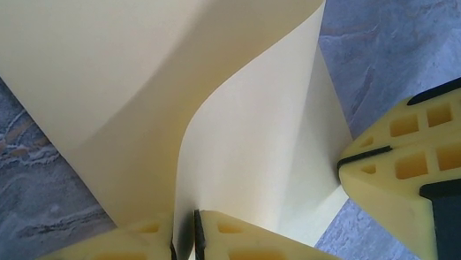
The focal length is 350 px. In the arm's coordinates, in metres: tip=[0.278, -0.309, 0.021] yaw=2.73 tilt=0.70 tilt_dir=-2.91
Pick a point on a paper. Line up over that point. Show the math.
Paper: pixel (123, 5)
Going straight down, the gripper lands at: (174, 221)
Offset right in the image ~ -0.016 m
Offset up in the image ~ 0.059 m
Image right, in the arm's axes = (cos(yaw), sin(yaw)) = (cos(2.73), sin(2.73)) = (-0.916, 0.400)
Image up, in the arm's axes = (-sin(yaw), cos(yaw)) = (-0.400, -0.916)
Move = offset right * image right + offset up * image up = -0.016 * (-0.916, 0.400) + 0.059 * (-0.400, -0.916) = (-0.009, -0.060) m
Goal = tip + move = (0.278, -0.309) + (-0.009, -0.060) = (0.269, -0.369) m
Distance to move = sqrt((-0.009)**2 + (-0.060)**2) = 0.061 m
Lined up before the move (within 0.02 m)? 0.061 >= 0.02, so no
